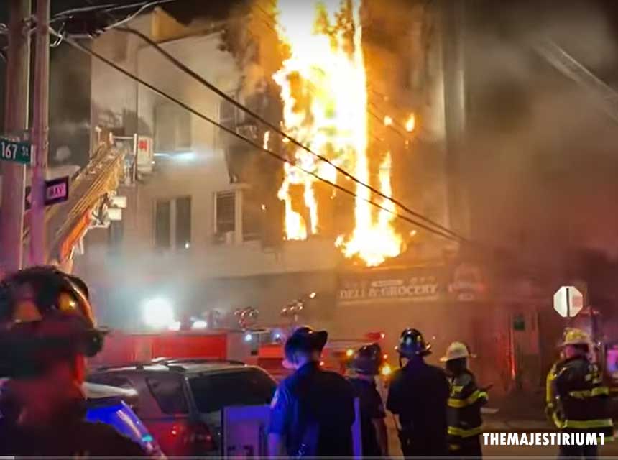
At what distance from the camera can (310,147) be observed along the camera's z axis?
18.0 meters

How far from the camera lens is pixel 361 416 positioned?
5020 mm

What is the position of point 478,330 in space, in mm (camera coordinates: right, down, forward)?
(3551, 2109, 16484)

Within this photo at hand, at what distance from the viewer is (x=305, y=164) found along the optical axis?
60.6 feet

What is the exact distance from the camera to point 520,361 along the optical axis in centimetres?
1789

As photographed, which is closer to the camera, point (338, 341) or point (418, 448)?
point (418, 448)

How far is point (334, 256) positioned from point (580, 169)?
18.6 ft

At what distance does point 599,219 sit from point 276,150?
761 cm

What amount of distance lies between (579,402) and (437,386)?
4.99 ft

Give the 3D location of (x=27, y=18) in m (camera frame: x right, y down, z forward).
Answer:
(-2.73, -2.05, 7.66)

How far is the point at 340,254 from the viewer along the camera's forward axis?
57.7ft

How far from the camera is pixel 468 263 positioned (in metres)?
15.6

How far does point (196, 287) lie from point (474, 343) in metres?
7.13

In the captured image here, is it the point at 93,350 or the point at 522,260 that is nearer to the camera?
the point at 93,350

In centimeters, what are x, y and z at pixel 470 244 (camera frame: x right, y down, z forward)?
(328, 28, 1603)

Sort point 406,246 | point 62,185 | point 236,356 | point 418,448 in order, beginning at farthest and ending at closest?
1. point 406,246
2. point 236,356
3. point 62,185
4. point 418,448

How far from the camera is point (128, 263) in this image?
1984 centimetres

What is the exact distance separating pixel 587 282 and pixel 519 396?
5.20m

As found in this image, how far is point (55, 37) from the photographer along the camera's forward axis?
946 centimetres

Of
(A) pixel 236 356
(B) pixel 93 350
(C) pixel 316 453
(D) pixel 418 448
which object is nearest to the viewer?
(B) pixel 93 350

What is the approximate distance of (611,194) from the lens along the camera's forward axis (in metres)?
17.6

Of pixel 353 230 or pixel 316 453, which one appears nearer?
pixel 316 453

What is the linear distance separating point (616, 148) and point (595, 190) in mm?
1459
